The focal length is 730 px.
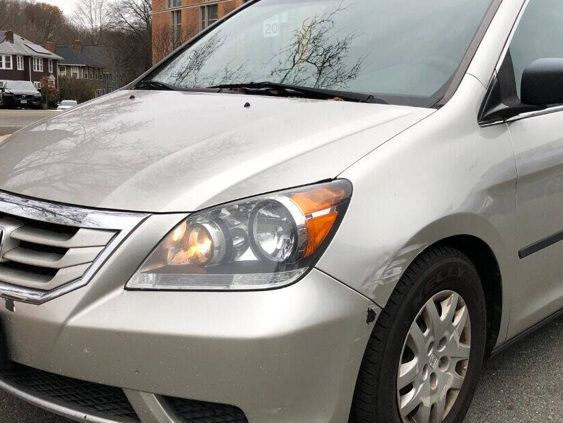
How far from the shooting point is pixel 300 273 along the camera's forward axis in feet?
6.24

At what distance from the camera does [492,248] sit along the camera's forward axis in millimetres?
2473

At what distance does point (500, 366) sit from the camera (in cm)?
329

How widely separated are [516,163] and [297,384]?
4.04 ft

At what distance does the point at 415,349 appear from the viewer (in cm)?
224

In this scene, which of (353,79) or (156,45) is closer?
(353,79)

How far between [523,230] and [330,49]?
107cm

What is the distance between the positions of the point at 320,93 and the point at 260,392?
1.29 meters

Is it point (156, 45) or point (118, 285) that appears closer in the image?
point (118, 285)

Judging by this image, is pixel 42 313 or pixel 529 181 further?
pixel 529 181

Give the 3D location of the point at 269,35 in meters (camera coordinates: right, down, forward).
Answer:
(-0.05, -0.79, 3.34)

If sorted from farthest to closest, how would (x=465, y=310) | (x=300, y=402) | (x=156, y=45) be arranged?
1. (x=156, y=45)
2. (x=465, y=310)
3. (x=300, y=402)

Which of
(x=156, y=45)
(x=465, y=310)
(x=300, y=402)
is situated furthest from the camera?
(x=156, y=45)

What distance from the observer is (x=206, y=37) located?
146 inches

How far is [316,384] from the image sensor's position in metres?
1.93

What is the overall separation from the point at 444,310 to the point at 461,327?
145 millimetres

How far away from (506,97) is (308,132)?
841mm

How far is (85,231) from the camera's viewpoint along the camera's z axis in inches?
79.8

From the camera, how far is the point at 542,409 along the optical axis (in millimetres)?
2859

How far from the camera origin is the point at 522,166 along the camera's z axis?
263 centimetres

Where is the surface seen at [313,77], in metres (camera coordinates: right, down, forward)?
(0.13, -0.53, 2.91)

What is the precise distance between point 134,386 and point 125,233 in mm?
413

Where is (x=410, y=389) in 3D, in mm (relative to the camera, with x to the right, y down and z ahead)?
(406, 558, 2259)
